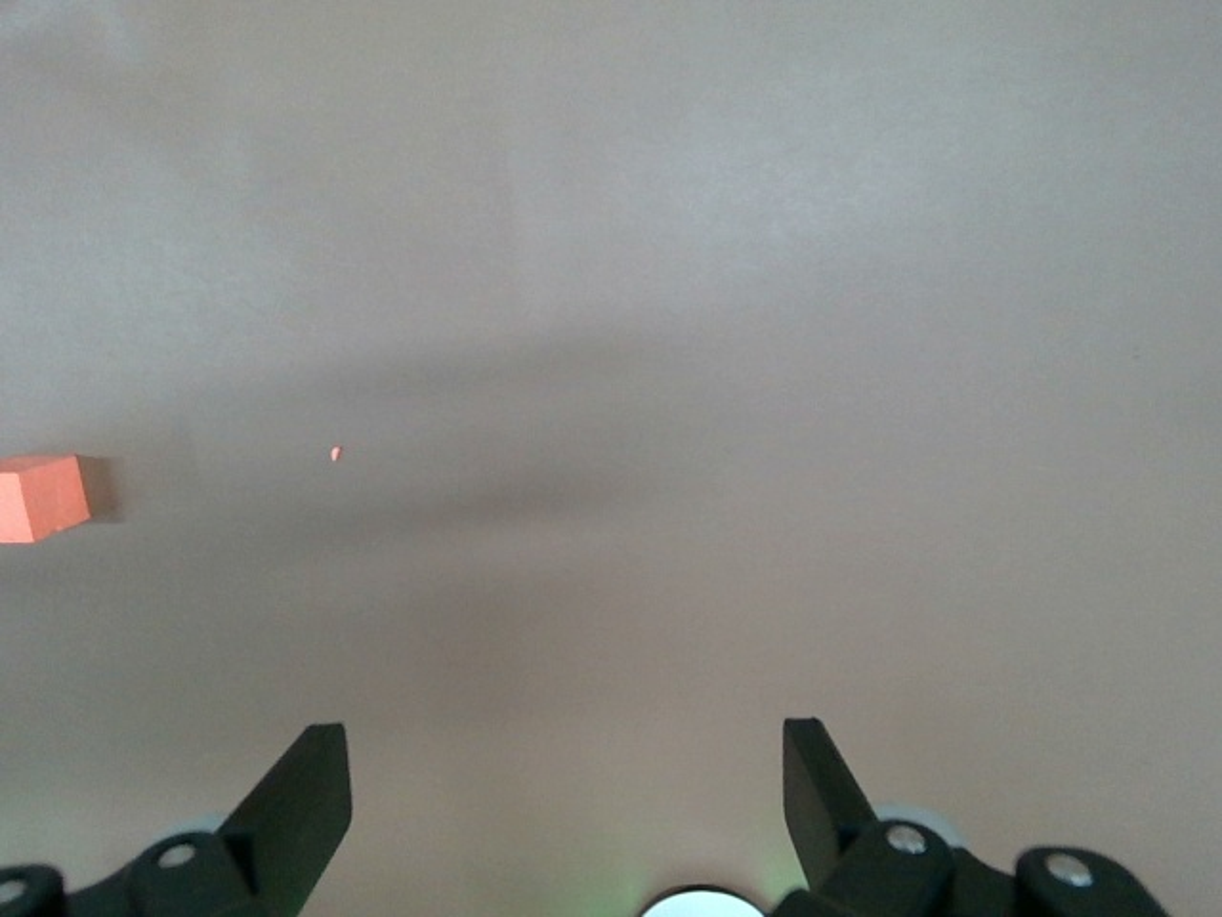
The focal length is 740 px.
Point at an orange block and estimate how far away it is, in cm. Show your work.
Position in the image: (44, 499)
Edges: (44, 455), (44, 537)
Span in the image = 537 - 455 = 82 px
Actual span ≈ 6.9 cm
Depth = focal length * actual span / span in the image = 740 * 6.9 / 82 = 62.3 cm
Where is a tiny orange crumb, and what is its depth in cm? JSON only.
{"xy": [337, 453], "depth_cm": 63.1}
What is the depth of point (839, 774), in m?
0.12
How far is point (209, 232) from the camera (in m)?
0.59
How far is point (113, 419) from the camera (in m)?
0.64
